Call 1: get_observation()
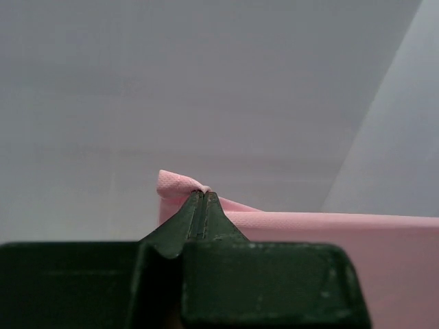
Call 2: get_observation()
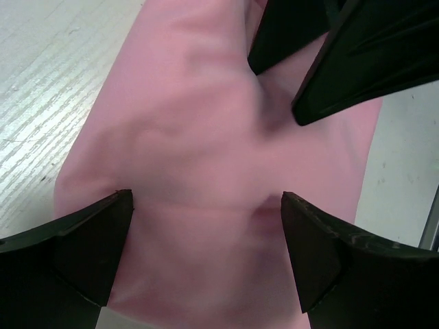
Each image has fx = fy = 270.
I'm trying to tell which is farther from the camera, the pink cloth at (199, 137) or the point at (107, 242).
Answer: My answer is the pink cloth at (199, 137).
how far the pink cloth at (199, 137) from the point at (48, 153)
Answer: About 7.9 cm apart.
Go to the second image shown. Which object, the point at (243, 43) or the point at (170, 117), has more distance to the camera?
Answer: The point at (243, 43), by depth.
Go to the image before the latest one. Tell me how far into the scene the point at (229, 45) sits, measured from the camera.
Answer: That's 66.6 cm.
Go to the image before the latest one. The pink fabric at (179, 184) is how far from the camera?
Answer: About 15.5 cm.
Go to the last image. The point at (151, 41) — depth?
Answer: I'd estimate 15.7 cm.
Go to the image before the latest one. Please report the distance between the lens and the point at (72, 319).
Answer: Approximately 2.9 cm.
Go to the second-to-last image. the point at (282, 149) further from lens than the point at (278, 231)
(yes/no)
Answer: yes
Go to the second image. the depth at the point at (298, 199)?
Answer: It's roughly 12.8 cm from the lens.
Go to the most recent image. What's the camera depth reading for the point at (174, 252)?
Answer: The point at (174, 252) sits about 14.2 cm away.
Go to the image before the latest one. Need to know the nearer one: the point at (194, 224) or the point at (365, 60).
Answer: It's the point at (194, 224).
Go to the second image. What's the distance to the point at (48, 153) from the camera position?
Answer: Maybe 13.8 cm.
